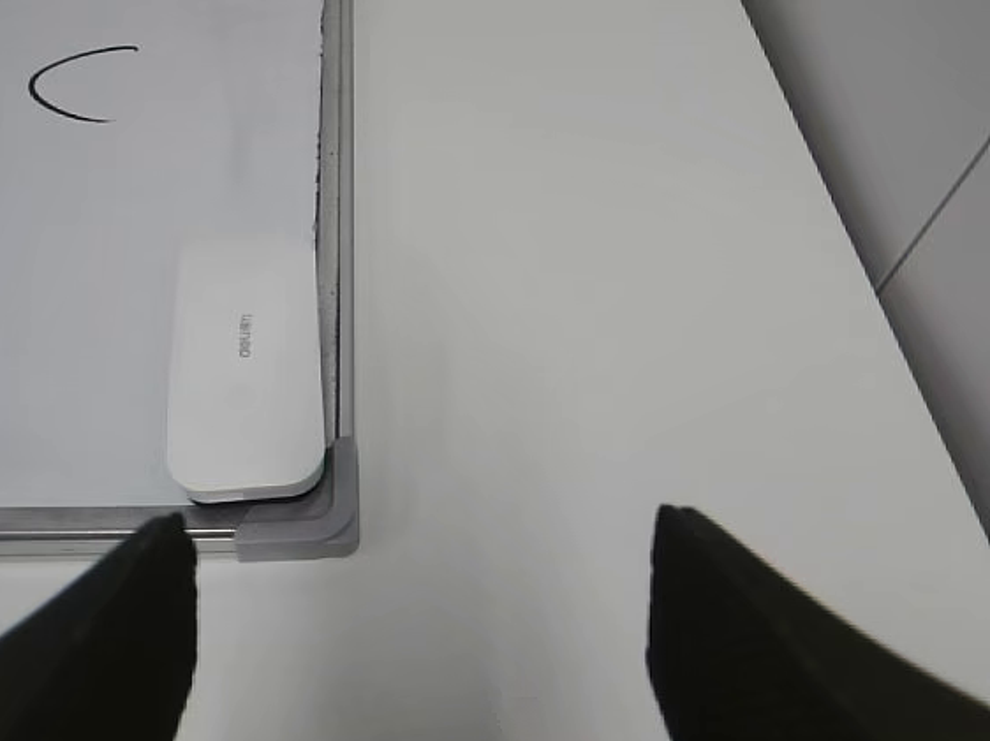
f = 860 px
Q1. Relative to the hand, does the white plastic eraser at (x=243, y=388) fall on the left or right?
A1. left

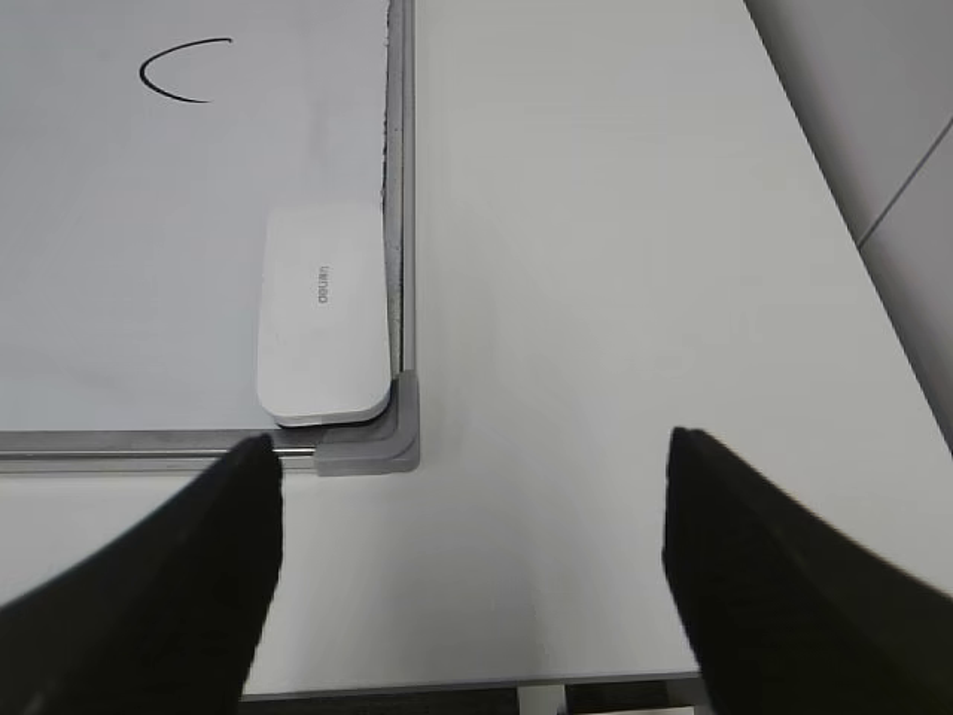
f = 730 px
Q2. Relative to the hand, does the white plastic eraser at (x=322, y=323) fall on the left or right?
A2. left

